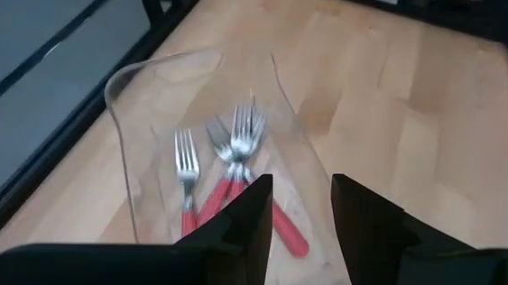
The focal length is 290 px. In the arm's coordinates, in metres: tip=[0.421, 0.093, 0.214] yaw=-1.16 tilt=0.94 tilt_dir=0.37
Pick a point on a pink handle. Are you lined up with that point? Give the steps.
Pink handle: pixel (294, 241)
Spot straight below the gripper: (273, 276)
Offset right in the image ≈ 0.022 m
Offset up in the image ≈ 0.032 m
Image right, in the arm's axes = (cos(yaw), sin(yaw)) = (cos(-1.16), sin(-1.16)) = (0.399, -0.917)
Image up, in the arm's axes = (-sin(yaw), cos(yaw)) = (0.917, 0.399)
Move = offset right × image right + offset up × image up = 0.022 × (0.399, -0.917) + 0.032 × (0.917, 0.399) = (0.038, -0.007) m
Target = tip + move = (0.421, 0.093) + (0.038, -0.007) = (0.459, 0.086) m
Length of the move = √(0.038² + (-0.007)²) = 0.039 m
Lined up (within 0.02 m)? 0.039 ≥ 0.02, so no
